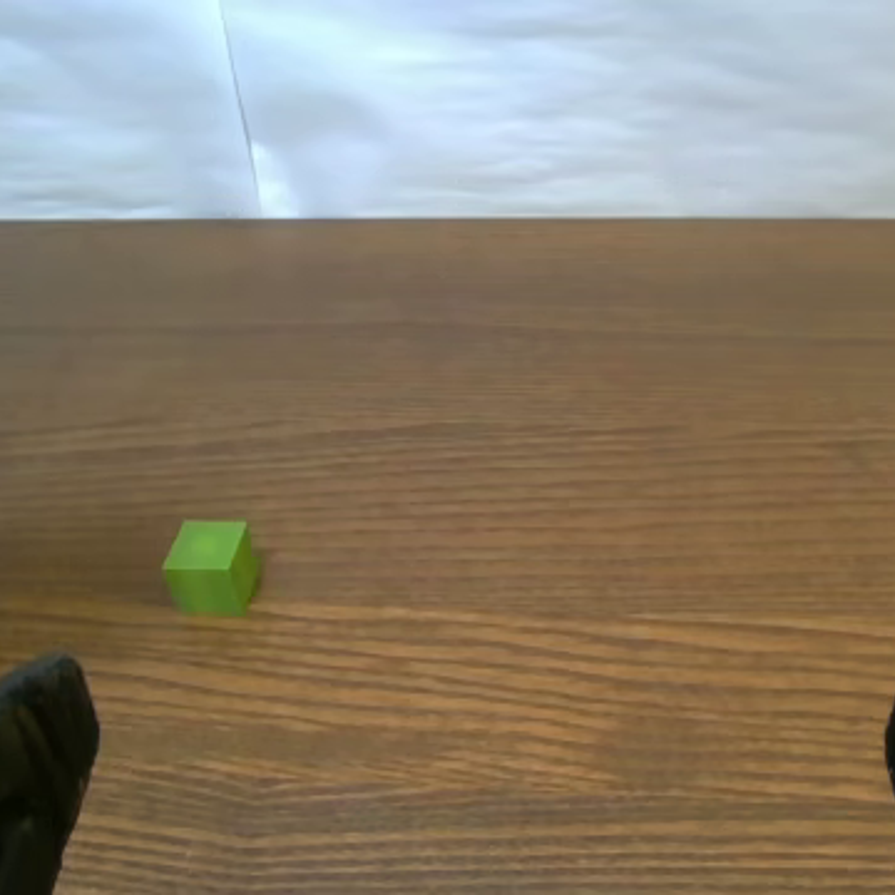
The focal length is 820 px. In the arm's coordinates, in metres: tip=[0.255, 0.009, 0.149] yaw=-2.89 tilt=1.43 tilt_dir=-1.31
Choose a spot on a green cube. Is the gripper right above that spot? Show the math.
Green cube: at (207, 570)
Spot straight below the gripper: below the image
Offset right in the image ~ -0.116 m
Offset up in the image ~ 0.162 m
Image right, in the arm's axes = (cos(yaw), sin(yaw)) = (cos(-2.89), sin(-2.89)) = (-0.969, -0.249)
Image up, in the arm's axes = (-sin(yaw), cos(yaw)) = (0.249, -0.969)
Move = offset right * image right + offset up * image up = -0.116 * (-0.969, -0.249) + 0.162 * (0.249, -0.969) = (0.153, -0.128) m
New position = tip + move = (0.255, 0.009) + (0.153, -0.128) = (0.408, -0.119) m
Length of the move = sqrt(0.153**2 + (-0.128)**2) = 0.199 m
Lined up (within 0.02 m)? 0.199 >= 0.02, so no
